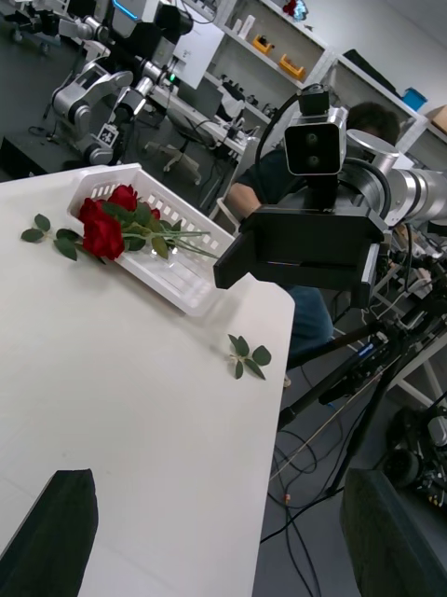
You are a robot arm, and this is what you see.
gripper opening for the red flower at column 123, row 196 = 2 in.
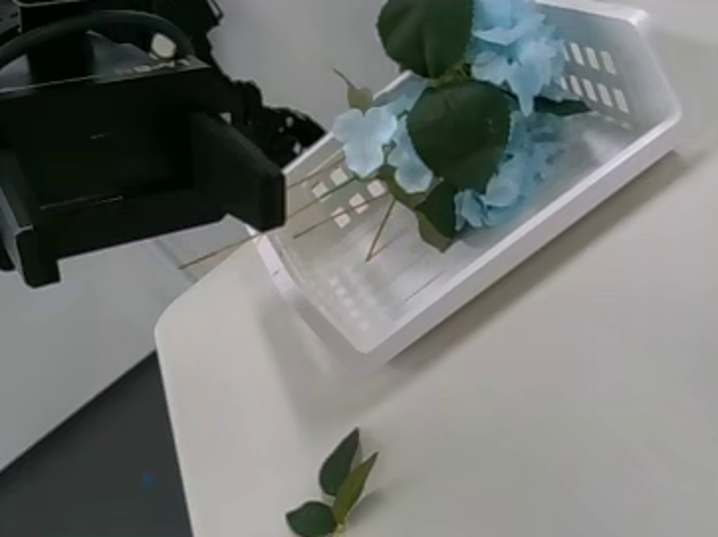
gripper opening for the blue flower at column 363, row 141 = 2 in.
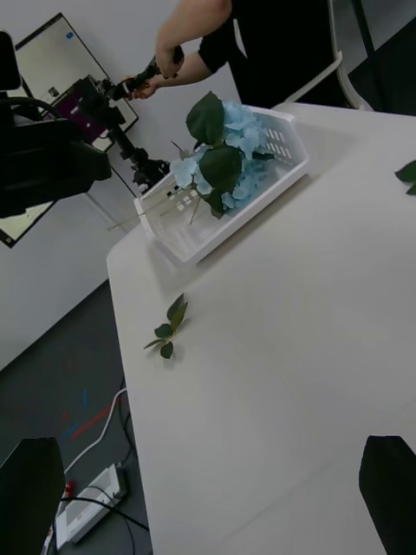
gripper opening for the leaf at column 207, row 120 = 3 in.
